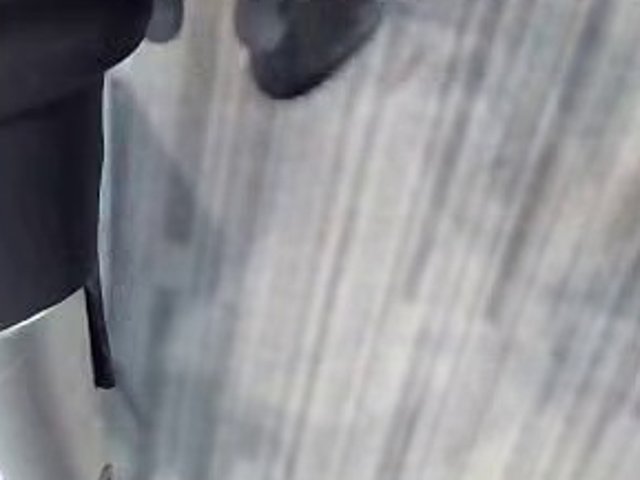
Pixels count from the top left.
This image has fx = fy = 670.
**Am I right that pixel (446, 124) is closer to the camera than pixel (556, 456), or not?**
yep

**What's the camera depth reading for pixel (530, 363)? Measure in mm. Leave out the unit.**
624

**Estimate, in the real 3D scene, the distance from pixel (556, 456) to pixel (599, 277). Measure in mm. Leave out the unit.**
175

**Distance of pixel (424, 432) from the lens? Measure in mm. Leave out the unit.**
658

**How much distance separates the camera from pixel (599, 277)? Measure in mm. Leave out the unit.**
591

